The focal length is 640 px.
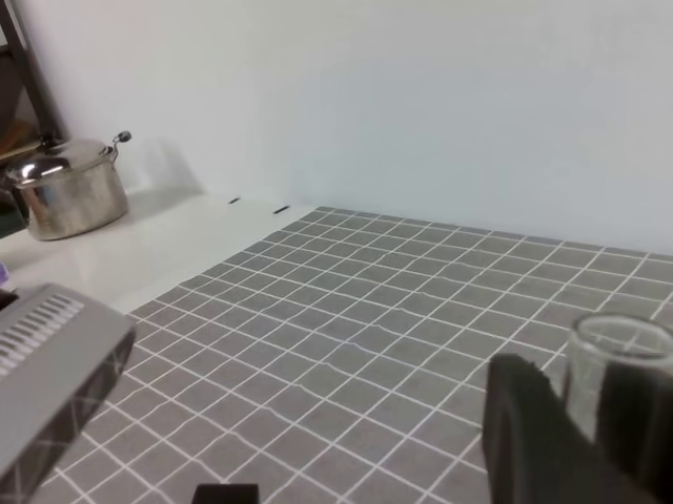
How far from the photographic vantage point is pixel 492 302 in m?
0.67

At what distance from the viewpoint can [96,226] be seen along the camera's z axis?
1185 mm

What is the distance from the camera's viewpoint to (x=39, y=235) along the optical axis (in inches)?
46.45

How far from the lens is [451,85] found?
778mm

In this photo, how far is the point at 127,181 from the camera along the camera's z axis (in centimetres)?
147.9

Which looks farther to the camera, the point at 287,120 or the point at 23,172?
the point at 23,172

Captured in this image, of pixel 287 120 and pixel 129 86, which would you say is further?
pixel 129 86

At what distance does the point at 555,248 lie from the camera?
0.75m

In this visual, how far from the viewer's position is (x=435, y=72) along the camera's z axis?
2.577 ft

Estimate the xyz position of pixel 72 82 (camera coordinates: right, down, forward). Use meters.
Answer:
(-0.570, -0.424, 1.454)

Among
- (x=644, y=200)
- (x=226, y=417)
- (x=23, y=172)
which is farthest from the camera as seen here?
(x=23, y=172)

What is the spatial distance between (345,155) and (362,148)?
40 millimetres

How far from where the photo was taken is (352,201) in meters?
0.99

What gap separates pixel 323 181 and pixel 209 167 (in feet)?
1.01

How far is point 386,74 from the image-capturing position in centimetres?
83.8

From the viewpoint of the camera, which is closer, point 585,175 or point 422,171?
point 585,175

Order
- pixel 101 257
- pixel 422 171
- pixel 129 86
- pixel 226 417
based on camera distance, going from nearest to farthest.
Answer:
pixel 226 417 < pixel 422 171 < pixel 101 257 < pixel 129 86

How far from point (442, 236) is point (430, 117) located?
0.16 metres

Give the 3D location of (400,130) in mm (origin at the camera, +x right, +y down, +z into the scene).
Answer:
(102, -189, 867)

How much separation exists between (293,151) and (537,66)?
44.7 centimetres

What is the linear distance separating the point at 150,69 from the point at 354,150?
0.50m

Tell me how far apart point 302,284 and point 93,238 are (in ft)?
1.67

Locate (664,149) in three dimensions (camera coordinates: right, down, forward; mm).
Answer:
(337, -120, 641)
